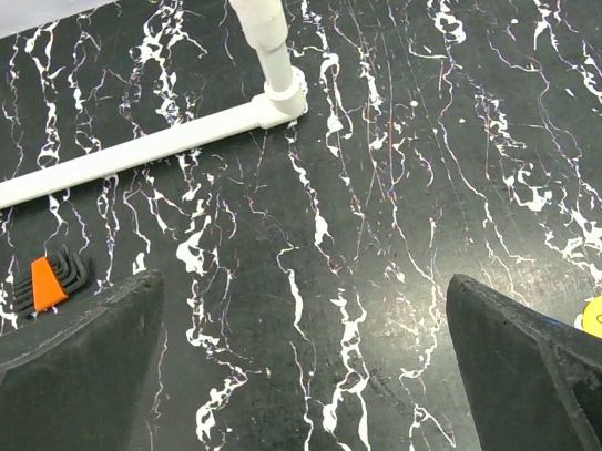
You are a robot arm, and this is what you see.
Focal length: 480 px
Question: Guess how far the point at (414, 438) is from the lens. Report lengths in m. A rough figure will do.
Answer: Close to 0.37 meters.

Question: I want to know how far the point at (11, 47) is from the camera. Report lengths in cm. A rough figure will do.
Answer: 59 centimeters from the camera.

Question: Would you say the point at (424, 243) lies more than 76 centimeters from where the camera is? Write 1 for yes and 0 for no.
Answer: 0

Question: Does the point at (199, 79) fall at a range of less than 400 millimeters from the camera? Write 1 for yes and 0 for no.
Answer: 0

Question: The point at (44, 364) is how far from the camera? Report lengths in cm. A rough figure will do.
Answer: The camera is 9 centimeters from the point at (44, 364).

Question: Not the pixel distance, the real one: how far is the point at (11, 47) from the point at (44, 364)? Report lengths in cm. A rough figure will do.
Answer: My estimate is 64 centimeters.

